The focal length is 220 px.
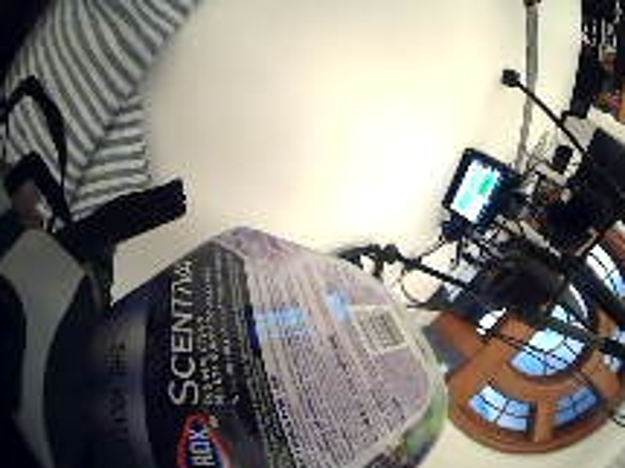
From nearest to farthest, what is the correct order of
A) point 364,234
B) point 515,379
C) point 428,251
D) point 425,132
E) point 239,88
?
1. point 239,88
2. point 425,132
3. point 364,234
4. point 428,251
5. point 515,379

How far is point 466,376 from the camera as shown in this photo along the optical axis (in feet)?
7.946

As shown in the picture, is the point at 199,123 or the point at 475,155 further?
the point at 475,155

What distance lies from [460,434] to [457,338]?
66.18 inches

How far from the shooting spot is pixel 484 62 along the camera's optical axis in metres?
0.204

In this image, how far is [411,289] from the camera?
0.596 m

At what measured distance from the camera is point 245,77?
0.139 meters

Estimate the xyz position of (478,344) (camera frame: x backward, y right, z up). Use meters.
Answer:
(-2.511, 2.485, -1.757)

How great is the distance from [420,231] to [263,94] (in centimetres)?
37.3

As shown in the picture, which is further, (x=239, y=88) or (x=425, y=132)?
(x=425, y=132)

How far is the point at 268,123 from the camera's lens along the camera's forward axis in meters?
0.169

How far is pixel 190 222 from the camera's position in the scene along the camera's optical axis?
187 mm

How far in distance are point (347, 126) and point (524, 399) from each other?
4209 millimetres

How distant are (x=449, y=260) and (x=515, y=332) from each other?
2947mm

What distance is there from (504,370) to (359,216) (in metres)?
3.849

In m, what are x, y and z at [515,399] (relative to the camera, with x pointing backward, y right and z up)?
(-1.757, 2.845, -2.538)

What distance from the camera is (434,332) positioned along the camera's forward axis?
300.7cm

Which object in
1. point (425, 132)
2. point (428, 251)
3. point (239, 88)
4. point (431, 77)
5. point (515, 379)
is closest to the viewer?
point (239, 88)

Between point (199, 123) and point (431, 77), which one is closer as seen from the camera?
point (199, 123)

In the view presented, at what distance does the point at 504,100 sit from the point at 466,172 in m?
0.184

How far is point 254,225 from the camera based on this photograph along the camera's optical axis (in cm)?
22.1

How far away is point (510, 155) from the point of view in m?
0.438

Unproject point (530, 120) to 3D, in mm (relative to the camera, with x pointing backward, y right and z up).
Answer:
(-348, 545, 318)
